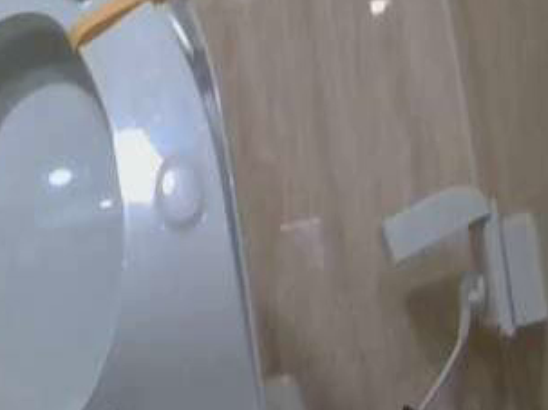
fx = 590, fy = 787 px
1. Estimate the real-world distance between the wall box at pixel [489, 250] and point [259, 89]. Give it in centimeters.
Approximately 33.3 cm.
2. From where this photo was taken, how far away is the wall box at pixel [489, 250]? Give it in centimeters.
Approximately 61.1 cm.
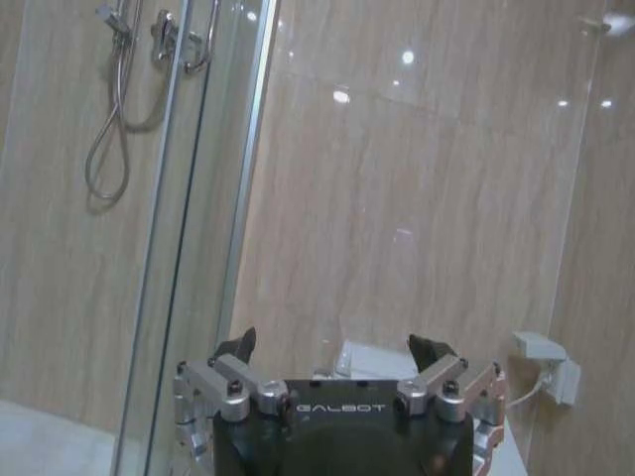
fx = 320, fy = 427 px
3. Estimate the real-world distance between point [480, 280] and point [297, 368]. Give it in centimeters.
Approximately 63.5 cm.
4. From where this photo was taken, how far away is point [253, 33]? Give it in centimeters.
Approximately 102.9 cm.
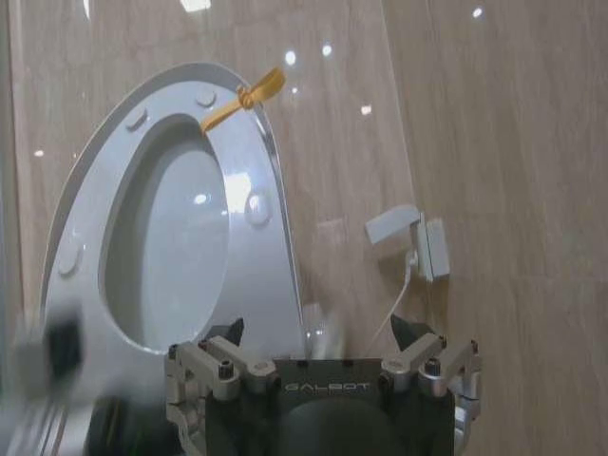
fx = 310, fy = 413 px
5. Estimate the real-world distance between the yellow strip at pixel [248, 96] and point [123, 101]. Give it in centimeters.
Approximately 26.4 cm.
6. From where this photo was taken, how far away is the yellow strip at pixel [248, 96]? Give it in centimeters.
Approximately 50.0 cm.
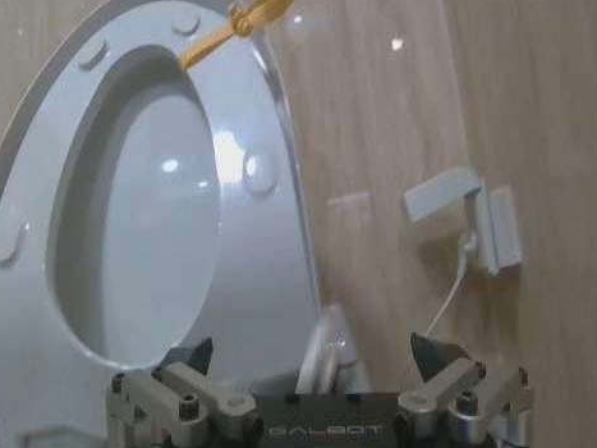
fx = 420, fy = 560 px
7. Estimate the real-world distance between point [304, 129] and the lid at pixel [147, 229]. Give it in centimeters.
Approximately 36.0 cm.
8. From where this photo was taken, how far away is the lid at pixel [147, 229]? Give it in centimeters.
Approximately 50.0 cm.
